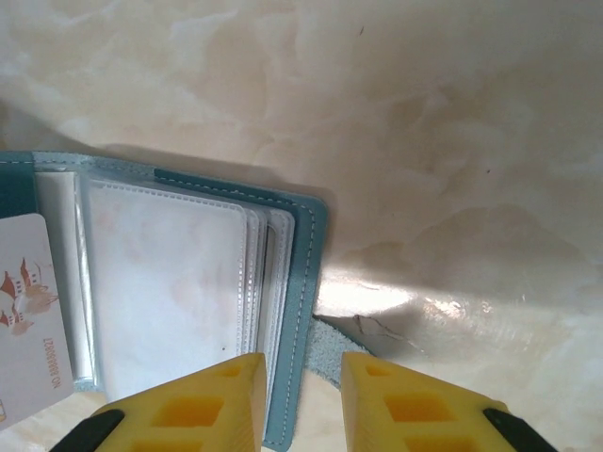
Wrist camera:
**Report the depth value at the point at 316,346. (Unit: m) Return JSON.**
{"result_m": 0.13}

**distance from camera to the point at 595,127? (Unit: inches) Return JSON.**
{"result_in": 3}

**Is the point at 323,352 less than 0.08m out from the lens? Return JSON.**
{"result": false}

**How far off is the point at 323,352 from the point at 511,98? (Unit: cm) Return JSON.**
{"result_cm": 9}

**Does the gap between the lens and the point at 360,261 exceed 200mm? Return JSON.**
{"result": false}

